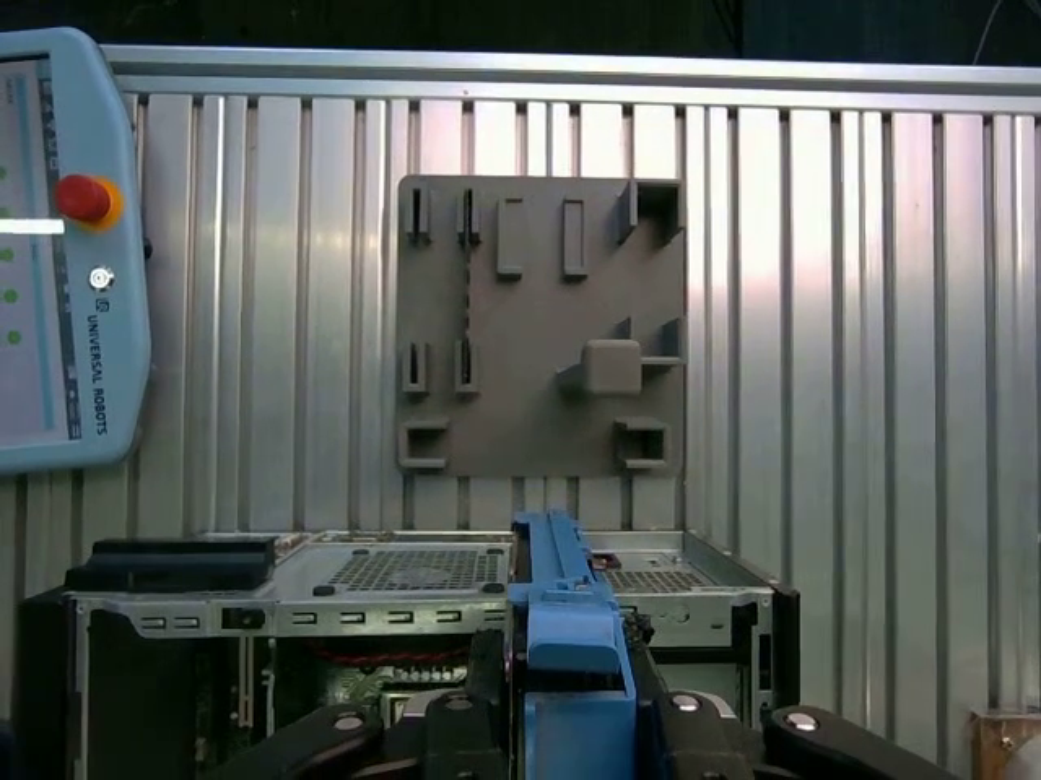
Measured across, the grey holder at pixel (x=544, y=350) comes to 0.200 m.
